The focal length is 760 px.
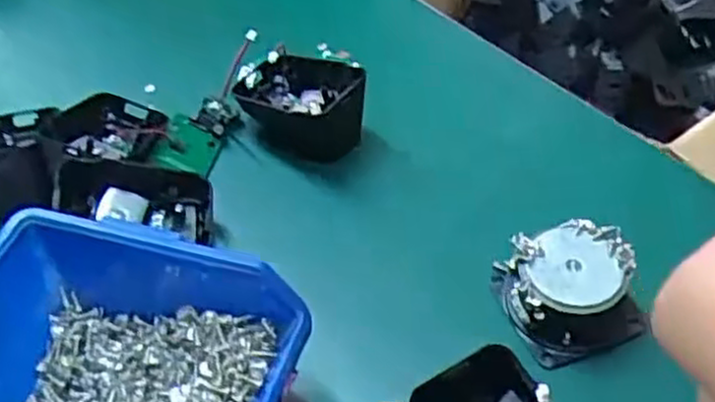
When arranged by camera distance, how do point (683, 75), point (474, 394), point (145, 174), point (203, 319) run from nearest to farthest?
point (474, 394)
point (203, 319)
point (145, 174)
point (683, 75)

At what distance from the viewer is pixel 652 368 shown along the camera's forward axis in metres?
0.371

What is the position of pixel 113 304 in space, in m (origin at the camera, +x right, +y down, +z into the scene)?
(-0.101, 0.043, 0.316)

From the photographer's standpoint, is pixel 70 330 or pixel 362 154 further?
pixel 362 154

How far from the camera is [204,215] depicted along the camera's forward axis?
0.370m

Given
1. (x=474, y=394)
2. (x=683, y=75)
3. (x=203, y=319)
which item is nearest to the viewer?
(x=474, y=394)

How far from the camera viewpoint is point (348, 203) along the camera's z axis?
1.299 feet

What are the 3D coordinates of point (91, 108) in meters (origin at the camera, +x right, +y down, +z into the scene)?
(-0.140, -0.048, 0.400)

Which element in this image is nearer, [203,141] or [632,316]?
[632,316]

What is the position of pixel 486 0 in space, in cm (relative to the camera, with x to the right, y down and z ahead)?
(14.4, -22.5, 85.6)

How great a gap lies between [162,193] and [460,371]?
0.566 feet

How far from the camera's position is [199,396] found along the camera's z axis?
278mm

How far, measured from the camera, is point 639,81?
29.85 inches

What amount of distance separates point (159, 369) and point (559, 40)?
0.628m

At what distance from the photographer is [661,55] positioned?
756 millimetres

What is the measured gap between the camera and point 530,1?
2.786 ft

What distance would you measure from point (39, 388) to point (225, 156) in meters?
0.158

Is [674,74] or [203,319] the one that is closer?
[203,319]

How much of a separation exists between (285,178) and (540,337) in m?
0.156

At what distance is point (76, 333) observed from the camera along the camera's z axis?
0.316m

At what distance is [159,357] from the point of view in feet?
0.996

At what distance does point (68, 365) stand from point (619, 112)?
607mm

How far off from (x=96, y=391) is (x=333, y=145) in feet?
0.559
